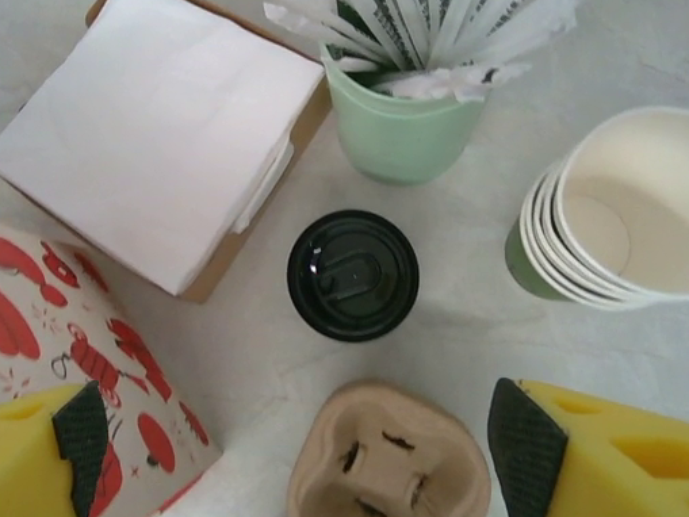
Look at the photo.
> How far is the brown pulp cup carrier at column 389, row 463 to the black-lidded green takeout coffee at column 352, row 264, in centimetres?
Around 13.1 centimetres, point to point.
